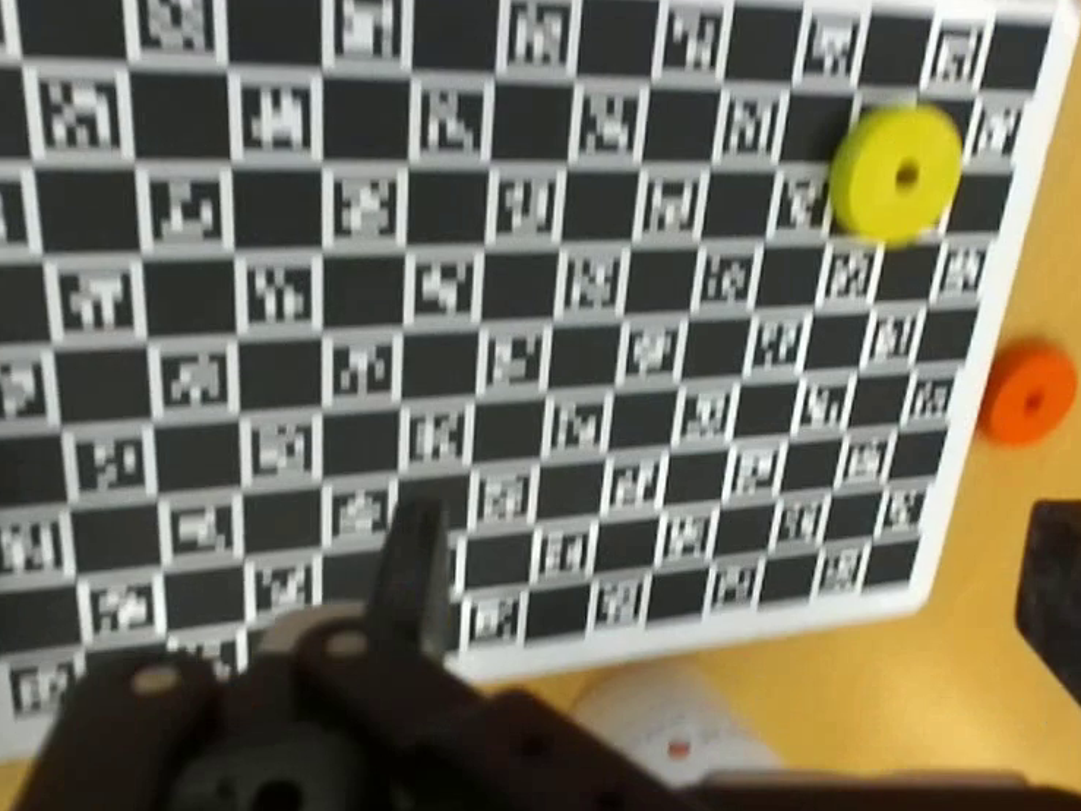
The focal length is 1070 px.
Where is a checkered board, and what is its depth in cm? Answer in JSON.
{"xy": [360, 237], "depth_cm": 25.2}
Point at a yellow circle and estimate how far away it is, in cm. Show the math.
Location: (900, 157)
Opposite edges: (895, 109), (895, 242)
Size in pixels = 242 - 109 = 133 px
True size ~ 3.5 cm
Depth = focal length * true size / size in pixels = 1070 * 3.5 / 133 = 28.2 cm
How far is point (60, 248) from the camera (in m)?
0.230
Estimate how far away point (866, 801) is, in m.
0.094
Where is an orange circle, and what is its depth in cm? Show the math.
Location: (1030, 398)
Opposite edges: (1017, 445), (1043, 342)
Size in pixels = sqrt((1043 - 1017)**2 + (445 - 342)**2) = 106 px
True size ~ 3.6 cm
Depth = focal length * true size / size in pixels = 1070 * 3.6 / 106 = 36.3 cm
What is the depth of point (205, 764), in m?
0.104
